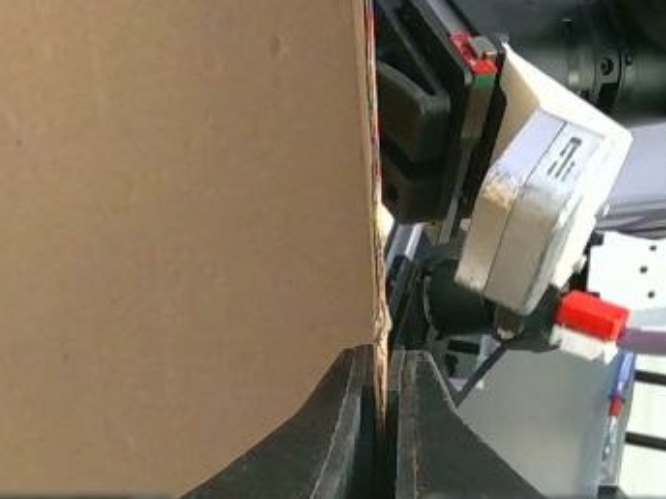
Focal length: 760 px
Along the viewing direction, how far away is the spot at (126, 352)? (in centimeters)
19.1 centimeters
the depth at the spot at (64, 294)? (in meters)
0.194 meters
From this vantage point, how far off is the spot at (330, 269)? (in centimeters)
17.8 centimeters
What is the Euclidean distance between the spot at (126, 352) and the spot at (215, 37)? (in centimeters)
7.8 centimeters
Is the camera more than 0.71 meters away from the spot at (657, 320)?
Nope
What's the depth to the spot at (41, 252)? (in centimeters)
19.4 centimeters
